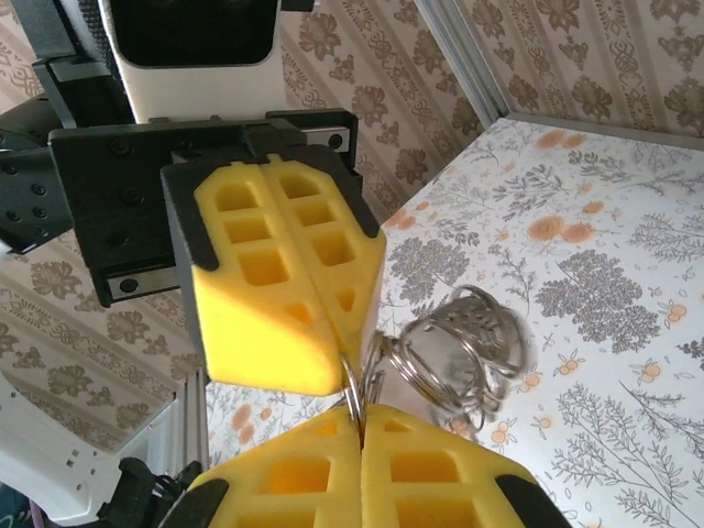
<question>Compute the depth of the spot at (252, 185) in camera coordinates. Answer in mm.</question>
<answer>117 millimetres</answer>
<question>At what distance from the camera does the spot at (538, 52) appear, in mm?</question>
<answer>607 millimetres</answer>
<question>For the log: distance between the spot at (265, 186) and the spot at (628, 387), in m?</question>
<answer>0.356 metres</answer>
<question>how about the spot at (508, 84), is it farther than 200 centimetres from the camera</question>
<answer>No</answer>
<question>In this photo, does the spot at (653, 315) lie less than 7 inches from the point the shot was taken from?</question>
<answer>No</answer>
